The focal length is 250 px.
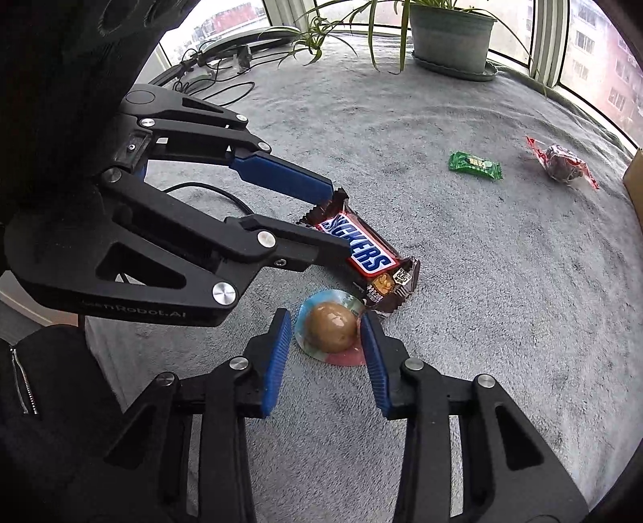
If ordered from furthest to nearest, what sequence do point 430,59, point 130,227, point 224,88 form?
point 224,88
point 430,59
point 130,227

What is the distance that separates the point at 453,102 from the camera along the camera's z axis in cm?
22.2

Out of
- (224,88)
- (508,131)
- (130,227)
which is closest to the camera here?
(130,227)

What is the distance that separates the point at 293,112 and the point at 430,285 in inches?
9.64

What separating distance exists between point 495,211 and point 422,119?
12.6 cm

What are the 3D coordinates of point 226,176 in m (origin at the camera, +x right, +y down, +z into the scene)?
(-0.093, -0.075, 0.218)

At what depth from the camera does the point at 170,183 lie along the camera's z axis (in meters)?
0.241

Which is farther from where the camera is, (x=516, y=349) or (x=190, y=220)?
(x=516, y=349)

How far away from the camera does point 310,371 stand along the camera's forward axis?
4.84 inches

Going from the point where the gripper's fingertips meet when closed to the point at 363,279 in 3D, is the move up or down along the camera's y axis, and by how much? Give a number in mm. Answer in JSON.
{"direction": "up", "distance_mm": 24}

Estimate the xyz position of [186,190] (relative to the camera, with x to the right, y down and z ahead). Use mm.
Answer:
(-141, -66, 224)

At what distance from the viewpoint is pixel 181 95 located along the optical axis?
0.102 metres

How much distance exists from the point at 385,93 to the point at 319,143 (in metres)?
0.127

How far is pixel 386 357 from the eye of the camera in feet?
0.266

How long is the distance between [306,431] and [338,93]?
1.111ft

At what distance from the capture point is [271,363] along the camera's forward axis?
78 mm

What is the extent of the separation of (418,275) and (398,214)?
4.7cm

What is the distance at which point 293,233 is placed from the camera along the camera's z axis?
0.307 feet

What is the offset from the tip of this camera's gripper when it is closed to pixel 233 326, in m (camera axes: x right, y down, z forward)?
(-0.057, 0.009, 0.015)

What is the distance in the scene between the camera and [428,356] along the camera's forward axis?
0.371 feet

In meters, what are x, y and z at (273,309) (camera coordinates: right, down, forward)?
(-0.029, 0.033, 0.145)

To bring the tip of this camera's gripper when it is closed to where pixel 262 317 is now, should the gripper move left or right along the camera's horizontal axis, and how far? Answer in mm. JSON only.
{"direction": "left", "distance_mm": 38}

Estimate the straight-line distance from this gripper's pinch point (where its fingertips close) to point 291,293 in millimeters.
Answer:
30

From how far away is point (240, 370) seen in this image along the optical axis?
0.071 m

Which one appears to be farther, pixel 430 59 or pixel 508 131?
pixel 430 59
